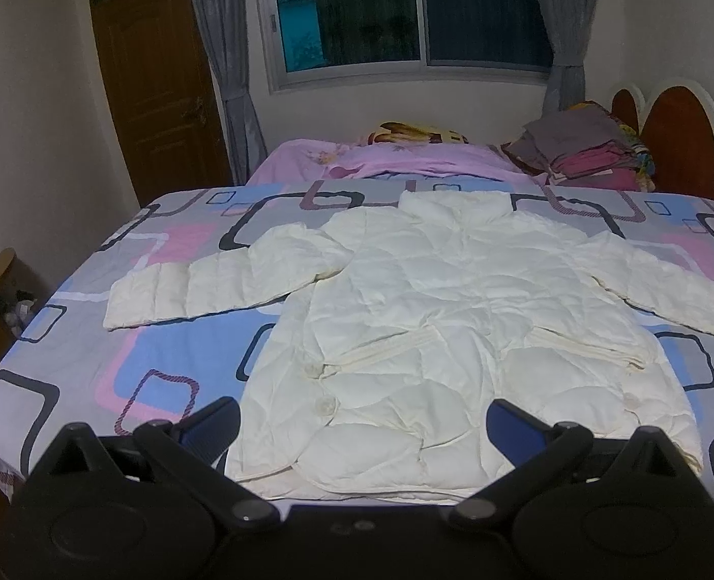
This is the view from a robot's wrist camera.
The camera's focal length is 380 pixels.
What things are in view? A cream quilted jacket on a patterned bed, pink bedding, a pile of folded fabrics, a window with grey curtains, a wooden door and black gripper jaws are in view.
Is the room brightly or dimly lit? Dimly
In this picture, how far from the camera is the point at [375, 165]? 40.8 in
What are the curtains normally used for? They are used to cover a window for privacy and to block light.
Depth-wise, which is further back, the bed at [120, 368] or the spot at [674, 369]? the bed at [120, 368]
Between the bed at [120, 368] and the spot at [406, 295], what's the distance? 17.0 in
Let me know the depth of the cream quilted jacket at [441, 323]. 18.0 in
